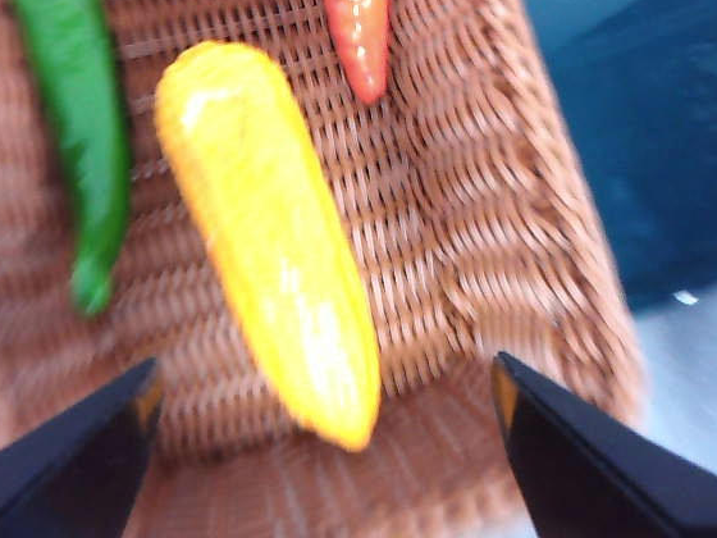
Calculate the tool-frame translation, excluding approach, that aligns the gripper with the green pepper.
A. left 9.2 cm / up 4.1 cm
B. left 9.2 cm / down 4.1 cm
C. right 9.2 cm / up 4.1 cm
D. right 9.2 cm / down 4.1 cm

A. left 9.2 cm / up 4.1 cm

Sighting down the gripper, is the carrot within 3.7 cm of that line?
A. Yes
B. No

B. No

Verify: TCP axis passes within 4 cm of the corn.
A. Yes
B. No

A. Yes

